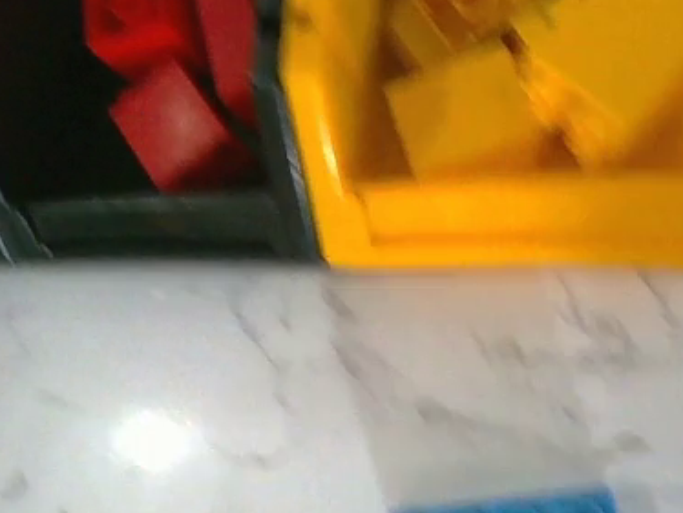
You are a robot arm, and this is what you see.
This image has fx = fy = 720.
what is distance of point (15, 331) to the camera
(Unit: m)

0.29 m.

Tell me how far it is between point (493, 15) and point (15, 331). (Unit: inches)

9 in.

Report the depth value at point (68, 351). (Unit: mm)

282 mm.

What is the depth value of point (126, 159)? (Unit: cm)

29 cm.

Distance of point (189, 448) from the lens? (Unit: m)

0.26 m.

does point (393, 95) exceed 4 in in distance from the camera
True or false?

True.

